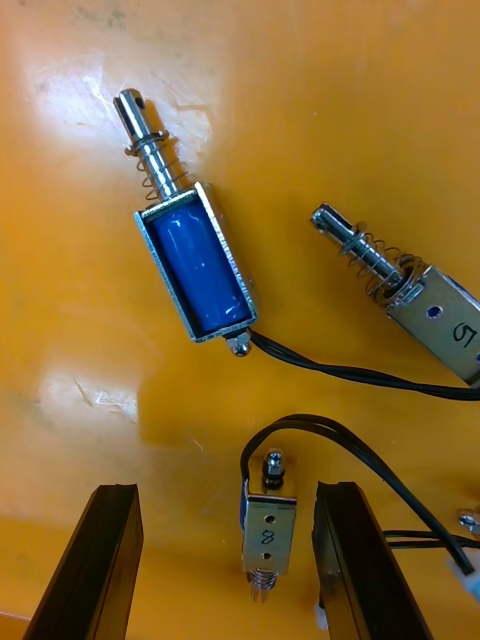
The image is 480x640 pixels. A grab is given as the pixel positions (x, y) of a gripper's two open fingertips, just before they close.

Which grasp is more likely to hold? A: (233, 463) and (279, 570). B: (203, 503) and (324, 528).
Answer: B

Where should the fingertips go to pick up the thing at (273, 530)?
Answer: [[203, 510], [326, 522]]

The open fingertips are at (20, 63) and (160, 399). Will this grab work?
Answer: No

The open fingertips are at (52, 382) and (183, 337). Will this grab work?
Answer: No

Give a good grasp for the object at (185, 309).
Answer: [[117, 262], [271, 190]]

